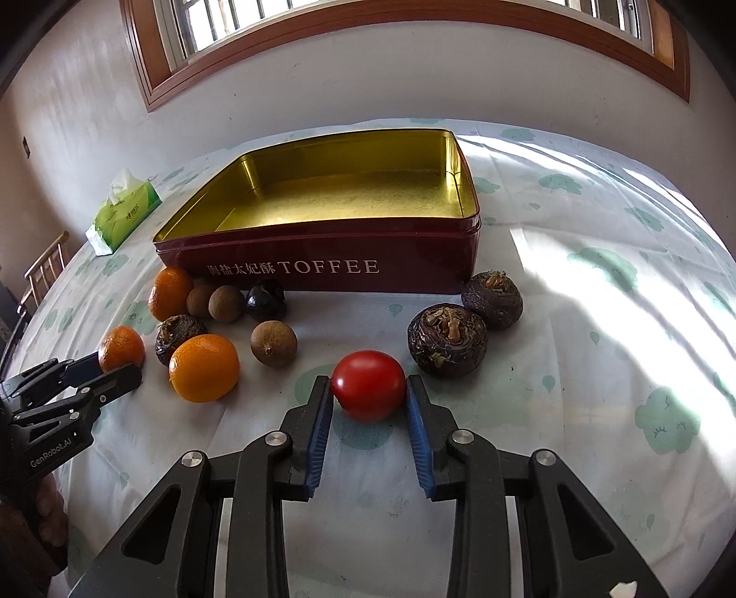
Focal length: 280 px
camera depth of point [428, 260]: 145 millimetres
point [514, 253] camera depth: 175 millimetres
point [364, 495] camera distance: 100 millimetres
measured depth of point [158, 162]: 708 millimetres
